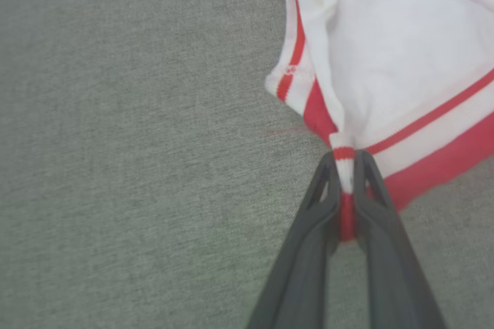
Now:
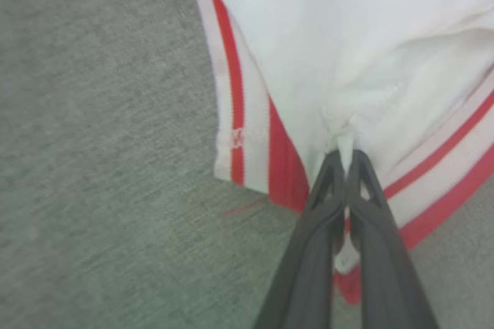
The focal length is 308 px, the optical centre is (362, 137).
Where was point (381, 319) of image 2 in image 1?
on the gripper
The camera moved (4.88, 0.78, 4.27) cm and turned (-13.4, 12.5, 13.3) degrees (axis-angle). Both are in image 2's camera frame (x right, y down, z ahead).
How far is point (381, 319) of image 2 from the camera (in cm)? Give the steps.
Match in image 1: it moves with the camera, so can't triangulate
Depth: about 5.6 cm
